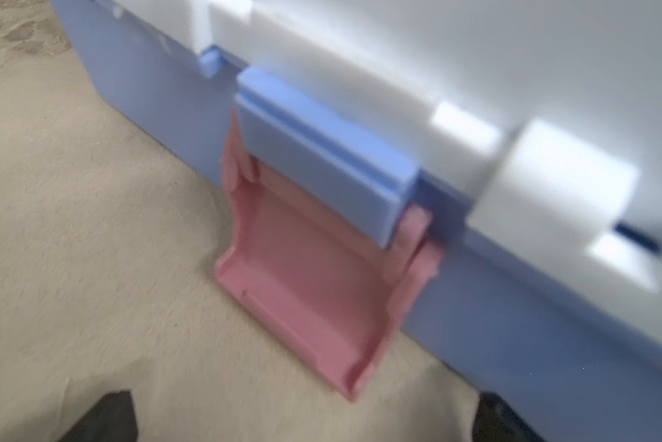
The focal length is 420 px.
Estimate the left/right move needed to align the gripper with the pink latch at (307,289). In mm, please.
3mm to the right
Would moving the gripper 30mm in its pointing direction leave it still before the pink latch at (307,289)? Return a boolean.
false
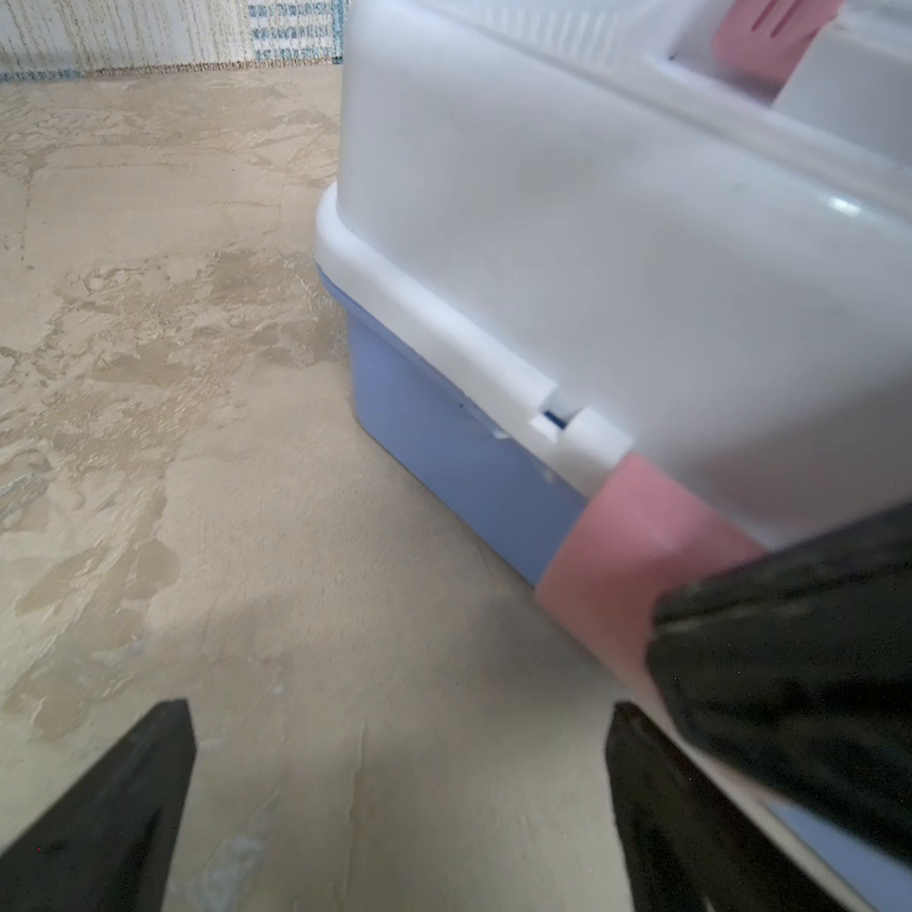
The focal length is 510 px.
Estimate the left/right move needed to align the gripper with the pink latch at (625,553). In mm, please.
35mm to the right
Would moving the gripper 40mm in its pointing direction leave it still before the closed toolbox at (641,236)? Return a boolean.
false
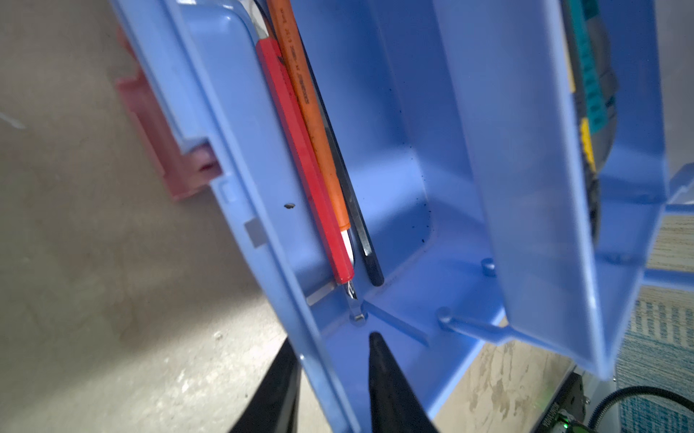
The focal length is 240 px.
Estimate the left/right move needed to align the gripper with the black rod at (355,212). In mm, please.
15mm to the right
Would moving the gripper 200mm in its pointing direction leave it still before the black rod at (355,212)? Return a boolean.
false
